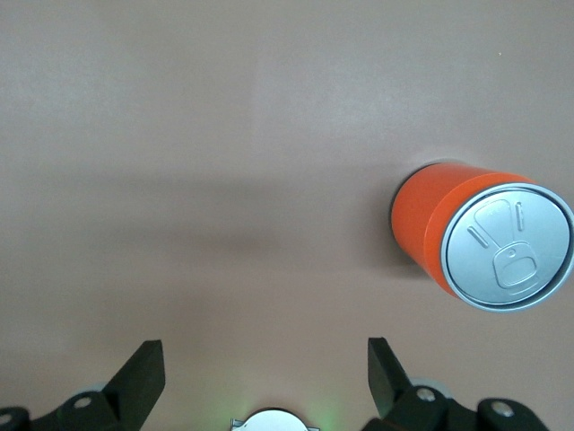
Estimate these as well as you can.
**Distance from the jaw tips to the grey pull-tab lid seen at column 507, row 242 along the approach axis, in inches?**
Approximately 10 in.

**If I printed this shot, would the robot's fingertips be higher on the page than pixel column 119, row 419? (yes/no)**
Yes.

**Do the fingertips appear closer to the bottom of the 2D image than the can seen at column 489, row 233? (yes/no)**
Yes.

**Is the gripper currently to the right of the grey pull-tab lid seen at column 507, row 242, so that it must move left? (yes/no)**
no

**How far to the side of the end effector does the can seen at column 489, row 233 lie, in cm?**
About 25 cm right, I think.

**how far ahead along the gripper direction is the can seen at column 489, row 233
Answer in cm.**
About 25 cm.

